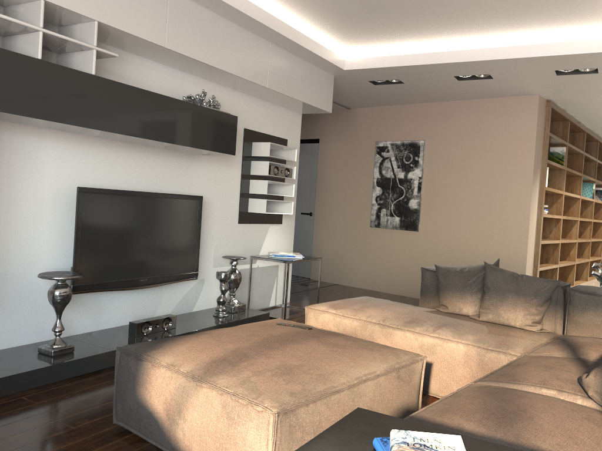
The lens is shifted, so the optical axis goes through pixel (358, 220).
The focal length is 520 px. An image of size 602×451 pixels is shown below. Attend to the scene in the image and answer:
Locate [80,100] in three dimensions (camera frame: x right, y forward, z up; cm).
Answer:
(-161, 300, 70)

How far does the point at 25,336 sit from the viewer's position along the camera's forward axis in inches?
126

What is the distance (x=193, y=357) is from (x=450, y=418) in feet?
3.70

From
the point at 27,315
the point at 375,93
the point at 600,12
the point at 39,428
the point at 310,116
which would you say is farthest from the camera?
the point at 310,116

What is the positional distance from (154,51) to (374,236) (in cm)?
402

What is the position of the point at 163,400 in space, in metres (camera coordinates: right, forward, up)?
(-0.79, 2.11, -0.74)

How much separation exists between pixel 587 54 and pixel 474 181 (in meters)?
2.17

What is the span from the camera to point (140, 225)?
374 cm

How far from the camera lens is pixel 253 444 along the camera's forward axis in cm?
181

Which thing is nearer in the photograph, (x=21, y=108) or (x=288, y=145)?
(x=21, y=108)

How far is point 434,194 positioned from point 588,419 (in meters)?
4.87

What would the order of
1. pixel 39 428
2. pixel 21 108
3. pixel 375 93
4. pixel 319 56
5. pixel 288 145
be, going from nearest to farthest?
pixel 39 428, pixel 21 108, pixel 319 56, pixel 288 145, pixel 375 93

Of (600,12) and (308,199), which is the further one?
(308,199)

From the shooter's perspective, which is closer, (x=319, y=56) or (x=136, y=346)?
(x=136, y=346)

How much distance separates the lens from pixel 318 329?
289cm

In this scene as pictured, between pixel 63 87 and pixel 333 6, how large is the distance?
2129 mm

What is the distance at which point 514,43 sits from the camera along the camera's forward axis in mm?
4638

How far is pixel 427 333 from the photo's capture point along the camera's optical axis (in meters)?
3.06

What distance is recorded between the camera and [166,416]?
2.09 meters

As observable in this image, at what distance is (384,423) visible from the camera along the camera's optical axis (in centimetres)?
128

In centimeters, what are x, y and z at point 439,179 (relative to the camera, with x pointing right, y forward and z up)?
(102, 646, 51)

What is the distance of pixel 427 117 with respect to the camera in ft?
21.6

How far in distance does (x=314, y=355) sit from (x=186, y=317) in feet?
7.45
